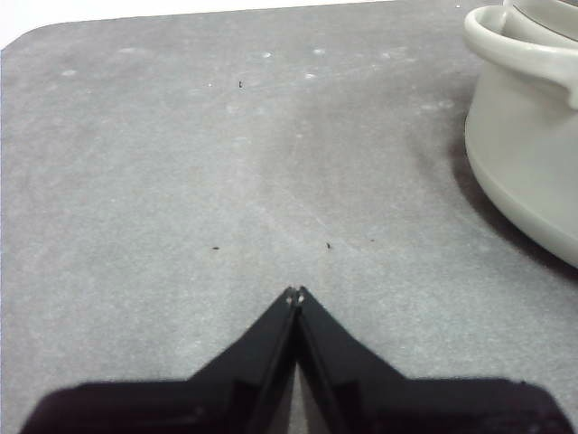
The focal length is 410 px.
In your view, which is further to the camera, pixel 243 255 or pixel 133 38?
pixel 133 38

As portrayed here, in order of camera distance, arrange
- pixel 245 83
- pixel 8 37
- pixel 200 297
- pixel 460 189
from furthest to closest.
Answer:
pixel 8 37 → pixel 245 83 → pixel 460 189 → pixel 200 297

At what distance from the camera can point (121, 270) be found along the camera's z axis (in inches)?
9.98

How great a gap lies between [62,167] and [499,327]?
1.112ft

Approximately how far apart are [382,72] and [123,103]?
0.907 ft

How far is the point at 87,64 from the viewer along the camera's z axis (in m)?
0.51

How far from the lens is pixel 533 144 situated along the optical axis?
0.21 meters

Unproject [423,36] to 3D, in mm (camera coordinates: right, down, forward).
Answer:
(161, -230, 524)

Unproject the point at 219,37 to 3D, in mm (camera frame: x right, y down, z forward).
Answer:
(-103, -245, 560)

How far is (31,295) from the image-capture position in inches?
9.54

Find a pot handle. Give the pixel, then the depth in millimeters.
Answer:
(515, 46), 172 millimeters

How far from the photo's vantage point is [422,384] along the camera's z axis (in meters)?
0.06

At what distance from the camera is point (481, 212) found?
27.7cm

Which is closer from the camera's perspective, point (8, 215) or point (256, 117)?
point (8, 215)

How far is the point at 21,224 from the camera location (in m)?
0.29

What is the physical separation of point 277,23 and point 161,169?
1.187 feet

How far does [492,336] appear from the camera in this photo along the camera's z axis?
20.9 cm

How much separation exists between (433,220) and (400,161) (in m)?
0.07
